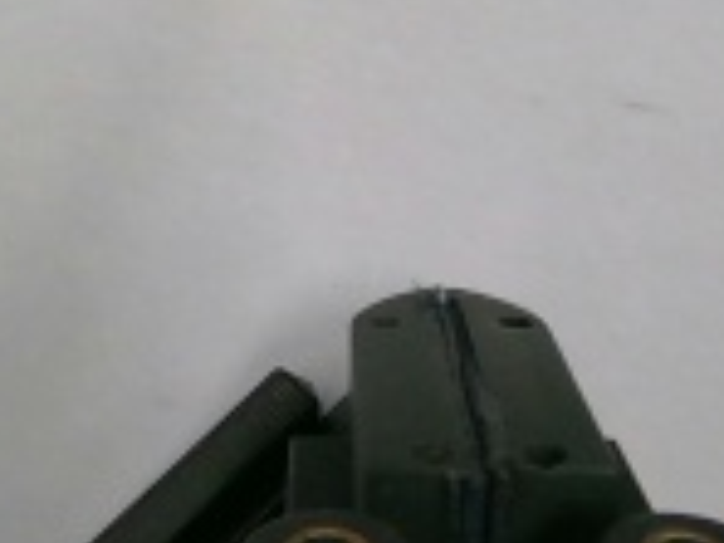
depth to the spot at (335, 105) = 0.129 meters
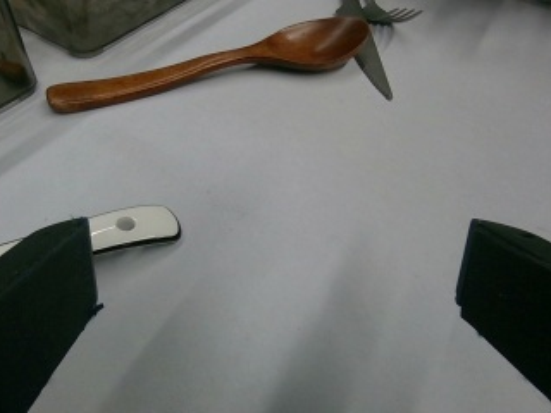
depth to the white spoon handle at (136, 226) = 0.129 meters
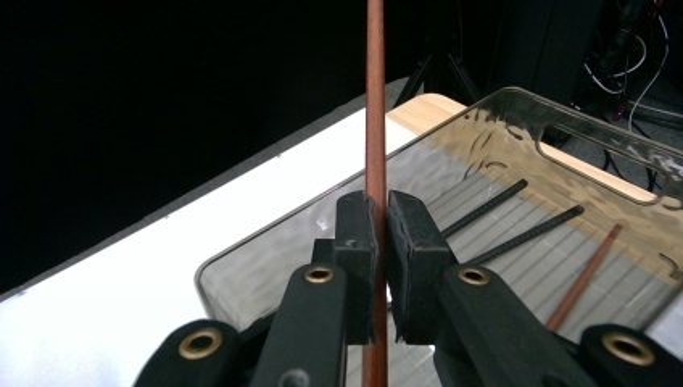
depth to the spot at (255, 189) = 0.341 meters
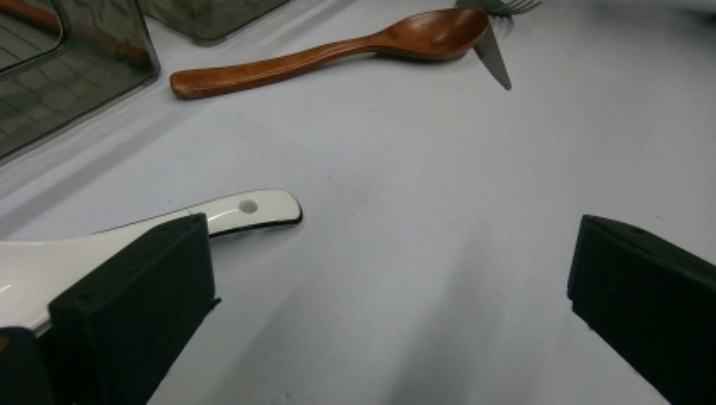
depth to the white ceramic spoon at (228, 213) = 0.127 meters
